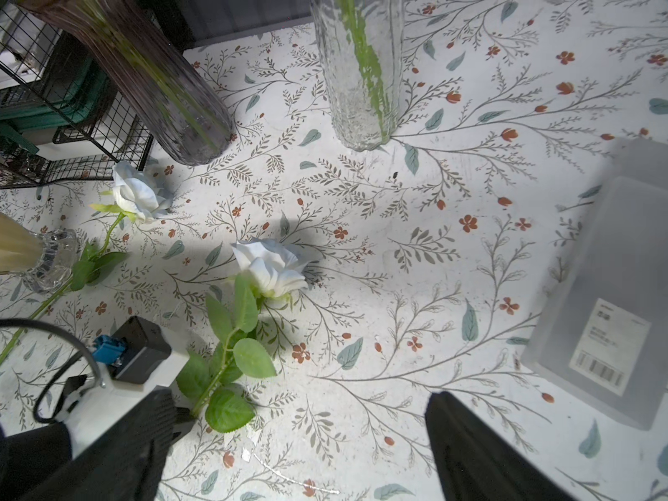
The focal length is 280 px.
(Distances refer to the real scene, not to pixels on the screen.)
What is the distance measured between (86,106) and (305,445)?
1.443 feet

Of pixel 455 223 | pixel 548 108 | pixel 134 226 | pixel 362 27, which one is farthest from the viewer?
pixel 134 226

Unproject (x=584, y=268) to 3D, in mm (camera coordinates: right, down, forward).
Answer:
(196, 13, 246)

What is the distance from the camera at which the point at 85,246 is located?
1.188 feet

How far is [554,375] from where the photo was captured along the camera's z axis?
0.756ft

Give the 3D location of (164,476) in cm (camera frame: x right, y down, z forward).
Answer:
(-17.1, 21.3, 26.8)

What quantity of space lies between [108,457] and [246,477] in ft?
0.83

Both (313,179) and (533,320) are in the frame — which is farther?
(313,179)

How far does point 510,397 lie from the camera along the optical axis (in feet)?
0.82

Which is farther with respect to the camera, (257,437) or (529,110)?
(529,110)

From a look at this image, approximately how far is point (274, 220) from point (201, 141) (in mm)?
139

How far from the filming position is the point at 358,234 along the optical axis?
0.31 m

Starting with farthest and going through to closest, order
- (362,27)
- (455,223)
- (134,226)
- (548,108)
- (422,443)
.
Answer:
(134,226), (548,108), (455,223), (422,443), (362,27)

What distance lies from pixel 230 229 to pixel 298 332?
0.15 meters

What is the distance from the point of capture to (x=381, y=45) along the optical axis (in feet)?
0.75

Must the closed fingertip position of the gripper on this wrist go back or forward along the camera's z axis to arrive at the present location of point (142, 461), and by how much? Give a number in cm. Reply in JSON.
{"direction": "back", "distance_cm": 2.7}

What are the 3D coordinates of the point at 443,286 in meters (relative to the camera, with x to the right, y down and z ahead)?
(0.103, 0.031, 0.283)

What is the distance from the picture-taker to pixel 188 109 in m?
0.31

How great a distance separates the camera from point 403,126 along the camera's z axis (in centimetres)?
34.5

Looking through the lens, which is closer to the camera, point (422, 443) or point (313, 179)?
point (422, 443)

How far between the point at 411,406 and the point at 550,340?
0.385 feet

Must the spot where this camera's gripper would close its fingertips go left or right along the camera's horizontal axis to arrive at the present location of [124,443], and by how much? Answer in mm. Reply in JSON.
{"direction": "left", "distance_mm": 40}

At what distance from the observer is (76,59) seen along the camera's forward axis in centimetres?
29.7

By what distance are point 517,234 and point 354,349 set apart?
18.6 centimetres

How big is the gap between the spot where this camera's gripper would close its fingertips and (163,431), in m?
0.04

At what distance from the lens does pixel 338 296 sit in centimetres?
29.6

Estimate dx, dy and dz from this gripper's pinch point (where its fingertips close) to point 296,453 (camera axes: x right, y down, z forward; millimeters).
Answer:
(-26, 125, 163)
